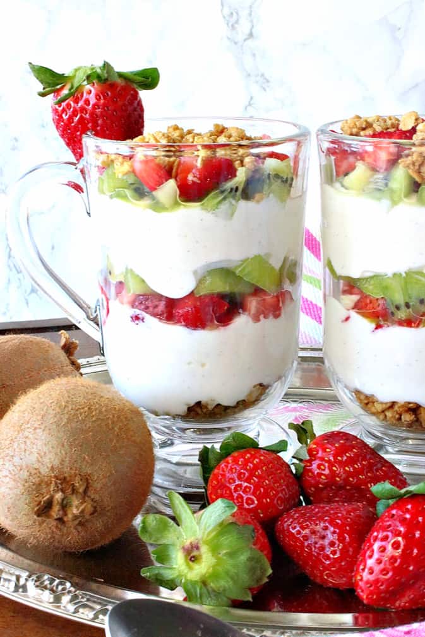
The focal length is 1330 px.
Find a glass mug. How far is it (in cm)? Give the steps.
Position in the image: (189, 273)
Endpoints: (173, 120), (196, 477)
Apparent size = √((196 - 173)² + (477 - 120)²) = 358 px
True size ≈ 13.9 cm
Distance from the camera = focal length × true size / apparent size = 1330 × 13.9 / 358 = 51.6 cm
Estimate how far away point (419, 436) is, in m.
0.531
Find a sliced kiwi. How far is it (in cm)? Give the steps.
Position in the image: (222, 282)
Endpoints: (197, 282), (252, 284)
Apparent size = √((252 - 197)² + (284 - 282)²) = 55 px
True size ≈ 2.1 cm
Distance from the camera = focal length × true size / apparent size = 1330 × 2.1 / 55 = 50.8 cm
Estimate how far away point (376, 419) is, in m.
0.536
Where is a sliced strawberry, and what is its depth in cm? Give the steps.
Position in the image: (201, 176)
Endpoints: (177, 185), (233, 164)
Apparent size = √((233 - 177)² + (185 - 164)²) = 60 px
True size ≈ 2.2 cm
Distance from the camera = focal length × true size / apparent size = 1330 × 2.2 / 60 = 48.8 cm
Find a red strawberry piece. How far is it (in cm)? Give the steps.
Position in the image: (96, 103)
Endpoints: (38, 93), (155, 87)
Apparent size = √((155 - 38)² + (93 - 87)²) = 117 px
True size ≈ 4.7 cm
Distance from the camera = focal length × true size / apparent size = 1330 × 4.7 / 117 = 53.4 cm
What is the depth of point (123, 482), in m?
0.468
